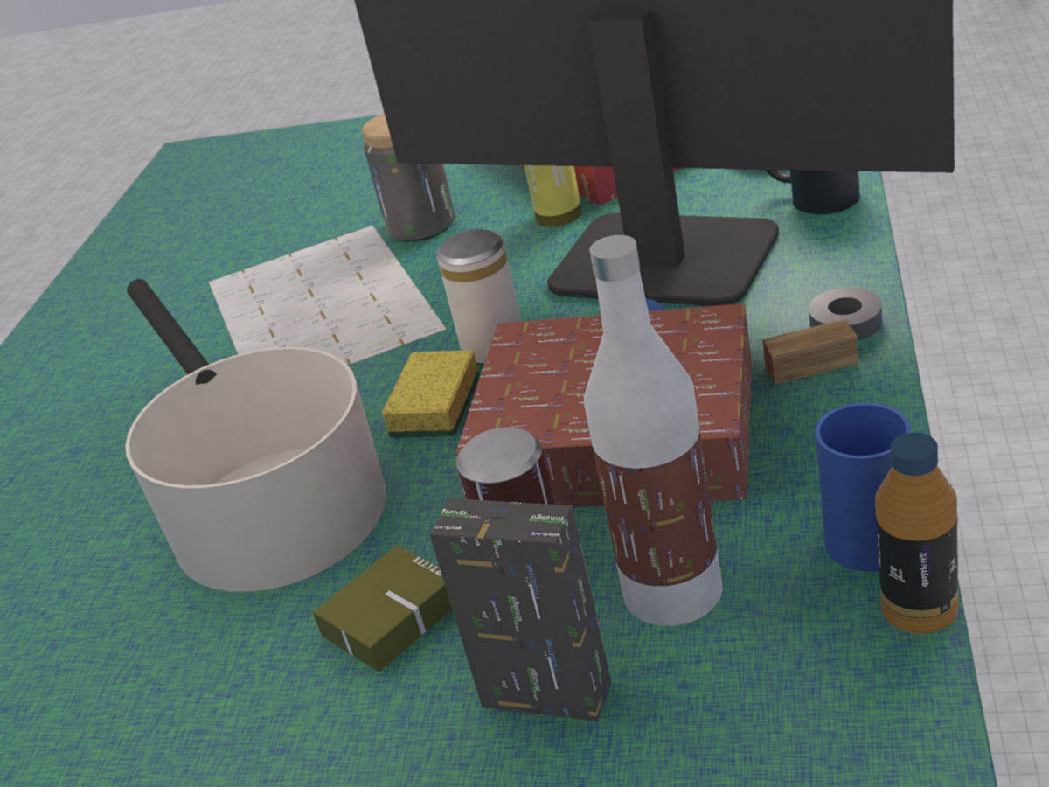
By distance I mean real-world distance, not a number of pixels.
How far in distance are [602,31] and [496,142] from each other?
0.21 m

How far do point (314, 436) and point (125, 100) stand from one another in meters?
4.20

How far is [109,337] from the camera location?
1.53 metres

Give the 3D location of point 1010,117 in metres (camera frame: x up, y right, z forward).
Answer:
(0.737, 1.300, 3.554)

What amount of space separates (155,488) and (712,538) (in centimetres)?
44.7

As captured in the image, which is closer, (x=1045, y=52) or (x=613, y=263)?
(x=613, y=263)

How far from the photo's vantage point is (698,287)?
1.36 metres

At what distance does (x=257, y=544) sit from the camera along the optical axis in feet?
3.55

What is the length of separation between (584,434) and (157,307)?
0.45 meters

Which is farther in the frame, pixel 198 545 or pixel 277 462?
pixel 277 462

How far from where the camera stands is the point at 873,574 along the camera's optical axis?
0.99 m

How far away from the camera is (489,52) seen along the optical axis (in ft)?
4.49

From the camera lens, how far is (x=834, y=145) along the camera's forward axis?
50.03 inches

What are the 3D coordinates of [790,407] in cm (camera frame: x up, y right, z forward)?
(-1.2, 23.6, 117.9)

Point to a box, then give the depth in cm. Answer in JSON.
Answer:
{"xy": [385, 608], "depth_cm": 102.2}

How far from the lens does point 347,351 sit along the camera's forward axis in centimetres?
140.6

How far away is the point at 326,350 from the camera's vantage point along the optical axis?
1.42m
